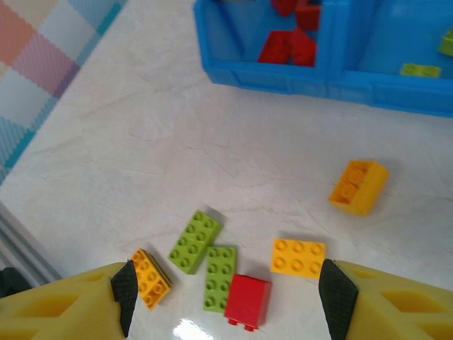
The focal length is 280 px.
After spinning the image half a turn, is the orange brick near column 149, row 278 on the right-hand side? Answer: yes
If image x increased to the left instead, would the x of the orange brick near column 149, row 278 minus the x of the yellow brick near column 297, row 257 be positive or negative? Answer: positive
